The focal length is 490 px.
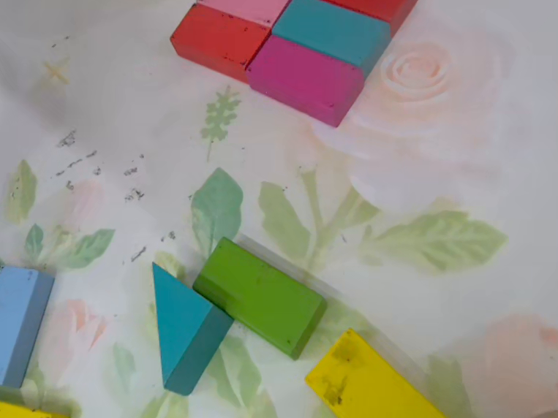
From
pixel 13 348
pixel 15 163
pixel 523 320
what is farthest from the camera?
pixel 15 163

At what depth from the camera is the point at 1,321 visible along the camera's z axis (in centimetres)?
25.5

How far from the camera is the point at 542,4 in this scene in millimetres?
274

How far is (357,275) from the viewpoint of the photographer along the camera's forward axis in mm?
238

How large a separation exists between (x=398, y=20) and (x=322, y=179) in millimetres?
96

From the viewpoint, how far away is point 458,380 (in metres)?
0.212

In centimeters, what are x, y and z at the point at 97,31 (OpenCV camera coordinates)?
(-13.1, -11.7, 34.6)

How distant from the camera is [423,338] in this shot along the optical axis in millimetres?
221

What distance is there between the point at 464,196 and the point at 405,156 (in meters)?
0.034

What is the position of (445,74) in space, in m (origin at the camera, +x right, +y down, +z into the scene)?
(0.086, -0.065, 0.271)

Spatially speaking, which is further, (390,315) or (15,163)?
(15,163)

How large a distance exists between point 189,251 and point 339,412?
111mm

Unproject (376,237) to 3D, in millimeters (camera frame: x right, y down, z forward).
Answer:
(46, 14, 244)

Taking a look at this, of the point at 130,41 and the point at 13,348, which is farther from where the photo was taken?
the point at 130,41

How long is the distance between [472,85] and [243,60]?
0.405 ft

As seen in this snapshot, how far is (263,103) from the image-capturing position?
0.950 feet

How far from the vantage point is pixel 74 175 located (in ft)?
0.988

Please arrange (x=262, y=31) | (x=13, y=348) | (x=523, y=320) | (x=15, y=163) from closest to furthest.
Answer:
(x=523, y=320) → (x=13, y=348) → (x=262, y=31) → (x=15, y=163)

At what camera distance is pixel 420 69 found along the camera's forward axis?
27.5cm

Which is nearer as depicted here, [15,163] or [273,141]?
[273,141]

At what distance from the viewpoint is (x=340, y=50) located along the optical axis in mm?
276

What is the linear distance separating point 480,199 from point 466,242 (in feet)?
0.069

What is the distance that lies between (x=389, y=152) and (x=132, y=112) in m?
0.161
